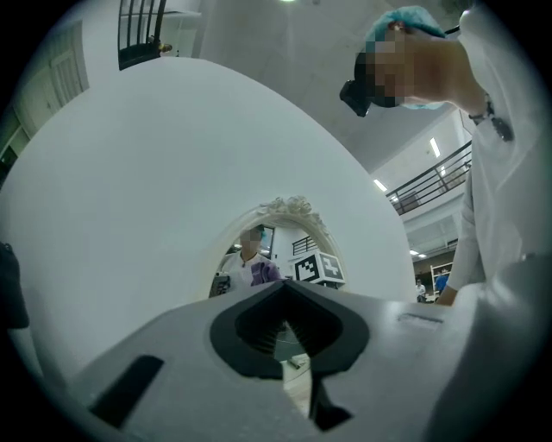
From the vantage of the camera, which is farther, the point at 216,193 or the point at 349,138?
the point at 349,138

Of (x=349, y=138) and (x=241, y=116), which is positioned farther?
(x=349, y=138)

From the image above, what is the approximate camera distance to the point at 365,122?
293.5 centimetres

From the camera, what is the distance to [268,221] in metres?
0.444

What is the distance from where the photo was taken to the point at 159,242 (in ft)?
0.863

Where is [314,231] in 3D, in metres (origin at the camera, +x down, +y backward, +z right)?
(0.048, -0.512, 0.139)

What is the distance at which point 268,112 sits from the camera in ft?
2.638

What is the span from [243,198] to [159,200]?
260 mm

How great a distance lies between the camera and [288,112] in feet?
3.215

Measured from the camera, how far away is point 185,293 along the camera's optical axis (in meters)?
0.248

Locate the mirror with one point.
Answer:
(292,208)

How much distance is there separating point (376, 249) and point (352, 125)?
4.264 metres

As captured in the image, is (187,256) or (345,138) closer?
(187,256)

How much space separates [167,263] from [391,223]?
1.653m

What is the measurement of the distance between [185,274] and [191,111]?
767 millimetres

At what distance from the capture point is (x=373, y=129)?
9.832 ft

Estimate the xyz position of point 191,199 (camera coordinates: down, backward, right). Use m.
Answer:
(-0.060, -0.343, -0.264)

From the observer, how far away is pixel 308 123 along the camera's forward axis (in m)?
1.069
